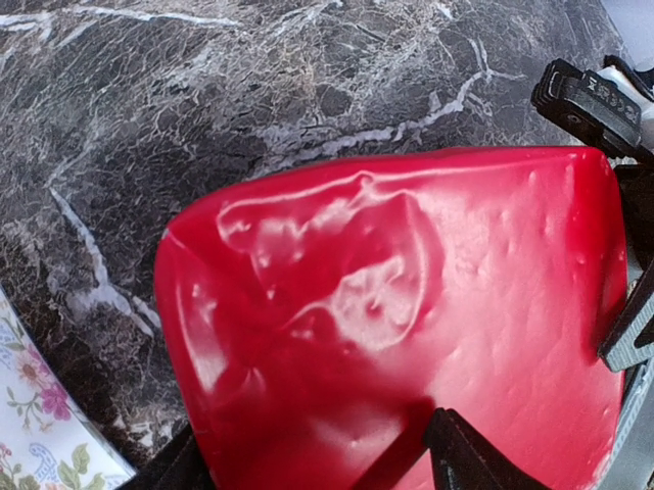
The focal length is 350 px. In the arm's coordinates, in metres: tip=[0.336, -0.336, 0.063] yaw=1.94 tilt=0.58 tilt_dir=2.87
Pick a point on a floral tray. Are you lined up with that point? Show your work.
Floral tray: pixel (53, 449)
Spot straight below the gripper: (326, 432)
Error right in the picture ≈ -0.103 m
Error up in the picture ≈ -0.028 m
Picture right, in the arm's axes = (cos(yaw), sin(yaw)) = (cos(1.94), sin(1.94)) = (-0.361, 0.933)
Picture up, in the arm's axes = (-sin(yaw), cos(yaw)) = (-0.933, -0.361)
Move = error right * picture right + error up * picture up = -0.103 * (-0.361, 0.933) + (-0.028) * (-0.933, -0.361) = (0.063, -0.086) m
New position = tip + move = (0.336, -0.336) + (0.063, -0.086) = (0.399, -0.422) m
Distance to move = sqrt(0.063^2 + (-0.086)^2) = 0.107 m
Lined up (within 0.02 m)? 0.107 >= 0.02, so no
